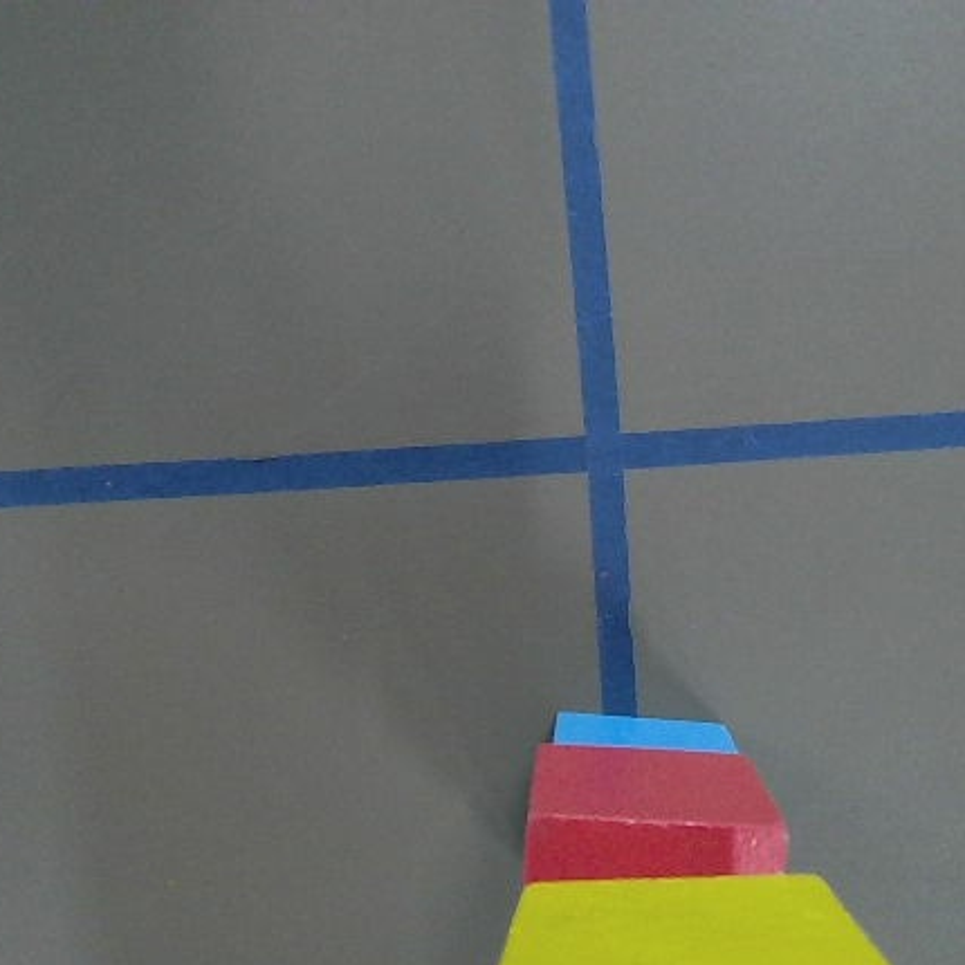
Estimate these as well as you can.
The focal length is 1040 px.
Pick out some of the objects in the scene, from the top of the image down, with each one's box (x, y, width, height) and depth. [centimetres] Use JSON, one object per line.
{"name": "blue block", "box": [552, 711, 186, 43], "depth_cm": 27.6}
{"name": "red block", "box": [525, 745, 263, 137], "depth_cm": 19.8}

